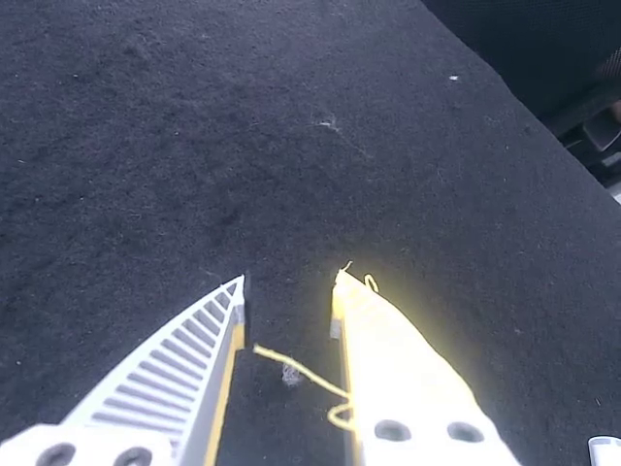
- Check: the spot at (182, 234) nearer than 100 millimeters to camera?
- no
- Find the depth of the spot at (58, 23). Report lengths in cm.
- roughly 21 centimeters
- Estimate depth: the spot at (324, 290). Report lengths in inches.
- roughly 8 inches
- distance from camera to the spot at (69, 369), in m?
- roughly 0.15 meters
